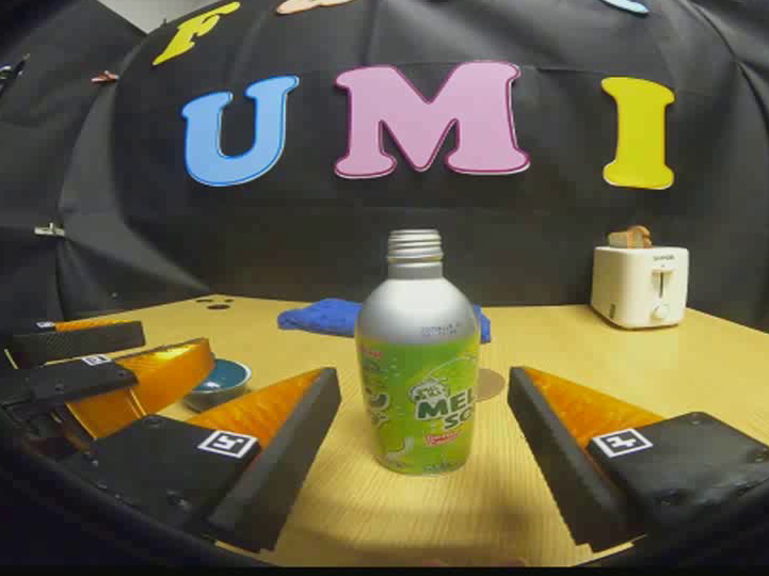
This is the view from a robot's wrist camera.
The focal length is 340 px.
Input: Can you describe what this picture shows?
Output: Black and orange gripper fingers point toward a silver and green drink container on a wooden table, with a blue cloth-like item and a white toaster behind it and colourful letters on a black backdrop.
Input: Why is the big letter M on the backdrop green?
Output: The big letter M is actually pink, not green.
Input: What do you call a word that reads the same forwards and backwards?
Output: A palindrome
Input: To pick up the bottle @ (419, 369), how wide is it across (m)? Answer in a sentence.
Output: It measures about 0.070 m.
